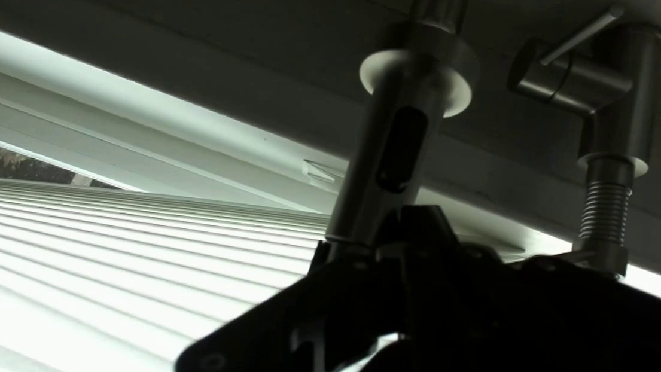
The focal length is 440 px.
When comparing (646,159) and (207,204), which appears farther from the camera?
(207,204)

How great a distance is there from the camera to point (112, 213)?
0.367 m

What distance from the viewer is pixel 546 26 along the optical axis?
0.371 metres

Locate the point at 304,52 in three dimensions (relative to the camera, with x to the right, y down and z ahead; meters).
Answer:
(-0.022, -0.116, 0.382)

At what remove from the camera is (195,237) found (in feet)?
1.213

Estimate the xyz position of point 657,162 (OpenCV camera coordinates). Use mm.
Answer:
(313, -22, 415)

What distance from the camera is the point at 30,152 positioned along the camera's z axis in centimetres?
43.0

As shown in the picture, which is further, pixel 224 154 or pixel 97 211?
pixel 224 154

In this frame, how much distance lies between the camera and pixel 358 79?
15.19 inches

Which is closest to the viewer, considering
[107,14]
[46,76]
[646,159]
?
[646,159]

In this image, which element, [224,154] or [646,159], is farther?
[224,154]

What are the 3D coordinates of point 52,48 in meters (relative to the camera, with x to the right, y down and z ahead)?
(-0.214, -0.106, 0.341)

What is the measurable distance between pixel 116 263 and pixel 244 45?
210 millimetres

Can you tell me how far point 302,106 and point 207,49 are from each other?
0.092m

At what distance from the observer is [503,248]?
42.1 cm

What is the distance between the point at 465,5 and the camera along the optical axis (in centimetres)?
33.6

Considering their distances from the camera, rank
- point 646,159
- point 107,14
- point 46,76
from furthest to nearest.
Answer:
point 46,76
point 107,14
point 646,159

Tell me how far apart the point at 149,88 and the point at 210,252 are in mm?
140

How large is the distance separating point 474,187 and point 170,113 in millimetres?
271

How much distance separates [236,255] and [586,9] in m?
0.346

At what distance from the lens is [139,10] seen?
36.6cm

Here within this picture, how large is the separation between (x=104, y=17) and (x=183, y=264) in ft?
0.694

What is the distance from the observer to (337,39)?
391mm
